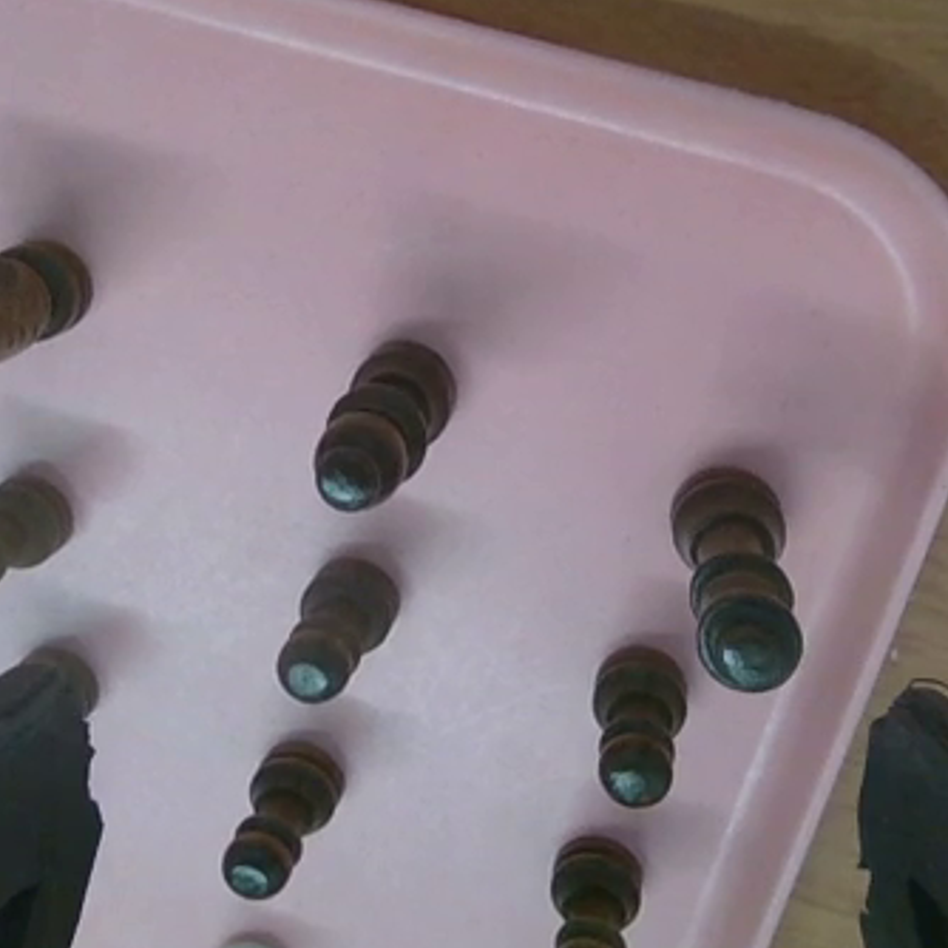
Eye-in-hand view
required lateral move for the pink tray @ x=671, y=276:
right
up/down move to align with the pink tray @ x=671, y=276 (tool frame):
0.7cm up
